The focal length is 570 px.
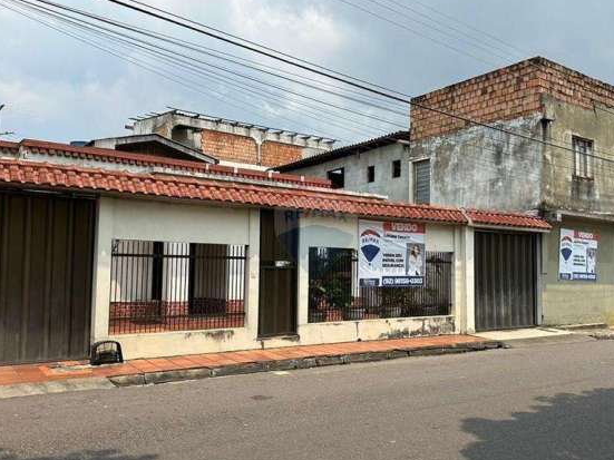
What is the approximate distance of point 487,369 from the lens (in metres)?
9.44

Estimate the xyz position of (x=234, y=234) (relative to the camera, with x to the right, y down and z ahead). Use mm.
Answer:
(-1340, 83, 10552)

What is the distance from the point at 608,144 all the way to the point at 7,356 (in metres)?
18.0

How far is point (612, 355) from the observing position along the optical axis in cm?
1107

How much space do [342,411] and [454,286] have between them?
26.6 feet

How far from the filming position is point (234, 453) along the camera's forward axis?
481 cm

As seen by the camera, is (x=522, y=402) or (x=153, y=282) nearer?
(x=522, y=402)

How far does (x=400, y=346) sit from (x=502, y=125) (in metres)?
9.63

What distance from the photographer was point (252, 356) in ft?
32.2

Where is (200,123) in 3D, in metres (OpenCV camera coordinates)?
(-6.87, -6.87, 36.70)

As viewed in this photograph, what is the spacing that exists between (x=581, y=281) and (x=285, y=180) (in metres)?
9.39

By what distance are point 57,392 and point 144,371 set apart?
135cm

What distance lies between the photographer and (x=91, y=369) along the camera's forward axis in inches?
337

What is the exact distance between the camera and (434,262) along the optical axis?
1354cm

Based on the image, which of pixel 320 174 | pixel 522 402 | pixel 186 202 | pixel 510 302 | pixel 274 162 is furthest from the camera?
pixel 274 162

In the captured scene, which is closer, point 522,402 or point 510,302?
point 522,402

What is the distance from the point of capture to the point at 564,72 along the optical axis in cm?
1735

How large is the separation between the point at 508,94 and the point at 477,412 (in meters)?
13.8

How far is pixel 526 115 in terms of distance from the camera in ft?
56.0

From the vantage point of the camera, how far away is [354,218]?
39.8 feet

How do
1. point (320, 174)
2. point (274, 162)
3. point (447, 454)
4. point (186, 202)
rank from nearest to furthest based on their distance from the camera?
point (447, 454) < point (186, 202) < point (320, 174) < point (274, 162)

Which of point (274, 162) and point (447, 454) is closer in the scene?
point (447, 454)

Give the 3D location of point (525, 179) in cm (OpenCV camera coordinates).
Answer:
(654, -150, 1695)
